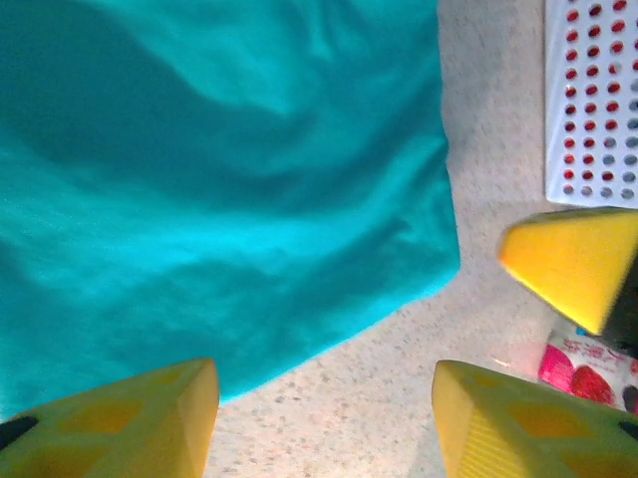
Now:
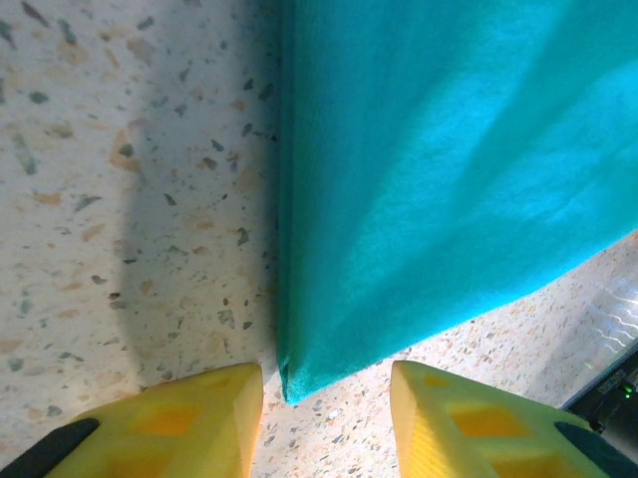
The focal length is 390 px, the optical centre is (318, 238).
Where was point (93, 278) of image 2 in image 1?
out of view
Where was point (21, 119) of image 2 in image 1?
out of view
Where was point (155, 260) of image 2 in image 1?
out of view
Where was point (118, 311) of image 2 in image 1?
out of view
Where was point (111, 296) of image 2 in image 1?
out of view
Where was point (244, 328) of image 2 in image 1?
out of view
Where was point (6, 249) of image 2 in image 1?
out of view
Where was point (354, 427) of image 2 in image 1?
out of view
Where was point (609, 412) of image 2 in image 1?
out of view
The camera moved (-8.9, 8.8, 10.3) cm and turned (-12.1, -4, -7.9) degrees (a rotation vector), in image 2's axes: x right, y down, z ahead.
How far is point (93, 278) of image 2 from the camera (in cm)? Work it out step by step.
Match in image 1: out of view, so can't triangulate
Depth ~ 6.2 cm
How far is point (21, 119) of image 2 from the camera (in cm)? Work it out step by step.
Match in image 1: out of view, so can't triangulate
Depth ~ 4.9 cm
